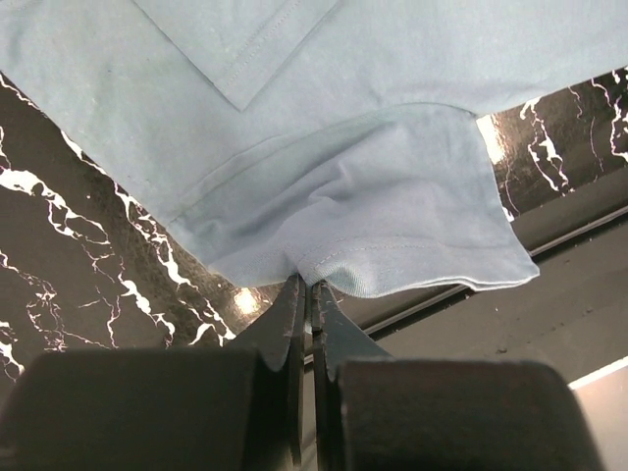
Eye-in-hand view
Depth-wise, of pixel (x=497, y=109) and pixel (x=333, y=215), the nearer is pixel (x=333, y=215).
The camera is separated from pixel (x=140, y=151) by 251 millimeters.
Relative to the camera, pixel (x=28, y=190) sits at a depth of 250 millimeters.
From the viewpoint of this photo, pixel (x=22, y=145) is 243 millimeters away.
